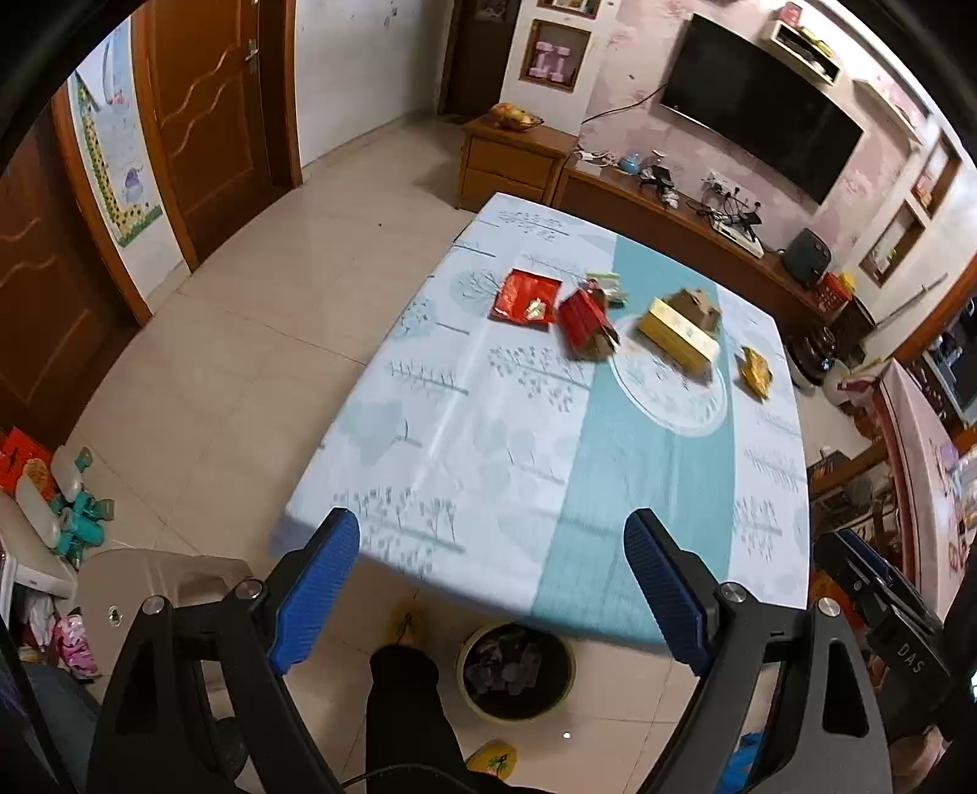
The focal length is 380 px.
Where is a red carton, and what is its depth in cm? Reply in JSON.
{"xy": [584, 320], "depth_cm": 43.6}
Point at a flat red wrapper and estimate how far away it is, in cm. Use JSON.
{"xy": [526, 298], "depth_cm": 48.1}
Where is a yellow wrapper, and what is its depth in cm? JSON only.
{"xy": [754, 369], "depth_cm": 48.1}
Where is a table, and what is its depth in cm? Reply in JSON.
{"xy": [489, 440], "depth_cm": 37.9}
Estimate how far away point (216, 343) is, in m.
1.13
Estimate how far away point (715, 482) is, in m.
0.40
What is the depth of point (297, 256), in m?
1.41
